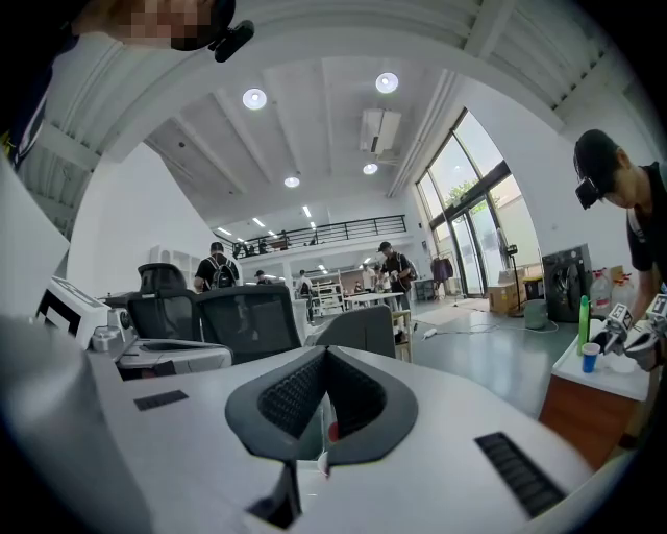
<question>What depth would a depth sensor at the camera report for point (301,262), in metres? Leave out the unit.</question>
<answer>5.3</answer>
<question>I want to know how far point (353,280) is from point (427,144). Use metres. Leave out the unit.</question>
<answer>4.7</answer>
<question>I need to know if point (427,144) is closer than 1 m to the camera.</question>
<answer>no</answer>
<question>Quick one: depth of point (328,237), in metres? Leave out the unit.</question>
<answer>5.3</answer>
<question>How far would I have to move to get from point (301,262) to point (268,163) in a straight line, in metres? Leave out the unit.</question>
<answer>3.3</answer>
